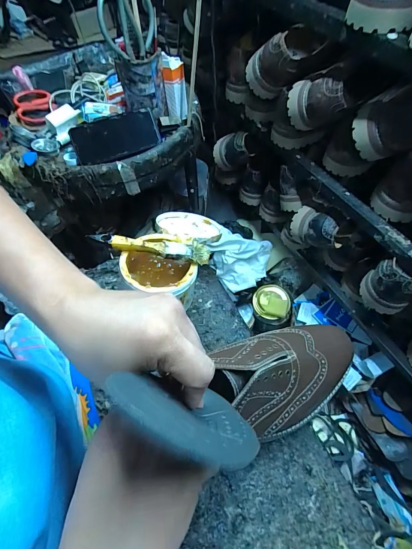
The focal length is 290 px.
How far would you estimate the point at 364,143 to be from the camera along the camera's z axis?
439 millimetres

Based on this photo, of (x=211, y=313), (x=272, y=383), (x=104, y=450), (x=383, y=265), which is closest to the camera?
(x=104, y=450)

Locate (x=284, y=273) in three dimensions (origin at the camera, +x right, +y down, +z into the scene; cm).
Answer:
(21.5, -0.6, 79.5)

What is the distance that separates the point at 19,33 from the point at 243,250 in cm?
117.2

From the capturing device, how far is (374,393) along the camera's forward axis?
2.253 ft

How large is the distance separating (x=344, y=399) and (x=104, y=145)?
80.9 centimetres

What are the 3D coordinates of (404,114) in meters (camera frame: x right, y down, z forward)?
(0.273, -0.221, 0.396)

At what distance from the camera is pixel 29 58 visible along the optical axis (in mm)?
1002

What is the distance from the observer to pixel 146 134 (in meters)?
0.556

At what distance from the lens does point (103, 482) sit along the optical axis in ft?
0.600

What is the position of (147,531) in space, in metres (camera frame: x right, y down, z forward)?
(-0.033, 0.144, 0.165)

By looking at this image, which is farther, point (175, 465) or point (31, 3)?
point (31, 3)

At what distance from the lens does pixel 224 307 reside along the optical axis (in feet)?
1.505

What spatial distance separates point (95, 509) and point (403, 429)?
70.5 centimetres

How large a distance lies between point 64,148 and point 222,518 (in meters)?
0.656

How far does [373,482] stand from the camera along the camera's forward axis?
2.233 ft

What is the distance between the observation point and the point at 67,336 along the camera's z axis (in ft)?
0.650

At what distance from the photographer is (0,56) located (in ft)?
3.284

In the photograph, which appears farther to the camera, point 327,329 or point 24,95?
point 24,95

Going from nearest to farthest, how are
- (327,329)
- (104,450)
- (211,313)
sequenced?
1. (104,450)
2. (327,329)
3. (211,313)

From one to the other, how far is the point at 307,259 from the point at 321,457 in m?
0.479

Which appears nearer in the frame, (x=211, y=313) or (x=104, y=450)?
(x=104, y=450)

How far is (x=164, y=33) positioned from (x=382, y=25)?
27.46 inches
